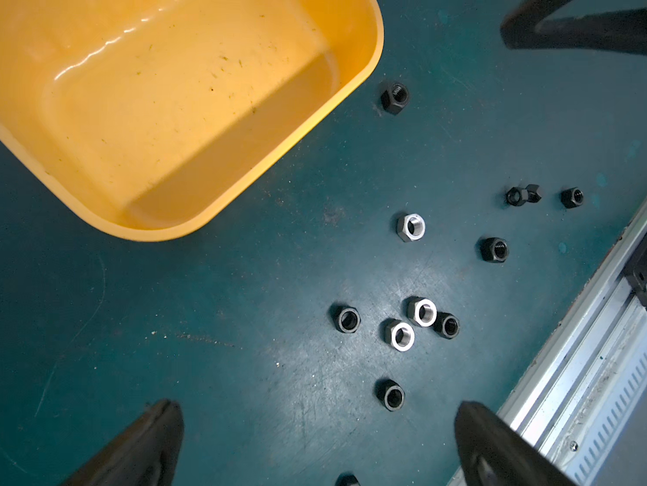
Tell me the sideways offset of the silver nut at column 412, row 223 relative to the end effector. Answer in centimeters. Answer in a sentence. Compared with the fingertips, the silver nut at column 412, row 223 sits off to the side by 9.1 cm right.
What up/down adjustment of the end effector, in its own frame, centers it on the black nut at column 394, row 96? Answer in centimeters. Answer in a sentence. In the eye-in-hand camera, the up/down gap between the gripper's aim and the black nut at column 394, row 96 is 8.6 cm up.
Does reaching the black nut at column 394, row 96 mean moving the hand left or right? Answer in a sentence. In the photo, the black nut at column 394, row 96 is found to the right of the gripper.
How much more forward travel do the fingers need to be level with the silver nut at column 412, row 223? Answer in centimeters. Answer in a sentence. Measured along the approach axis, the fingertips are short of the silver nut at column 412, row 223 by 20.5 cm.
Let me know the depth of the black nut at column 394, row 96. Answer in centimeters. Answer in a sentence. The range from the camera to the black nut at column 394, row 96 is 28.9 cm.
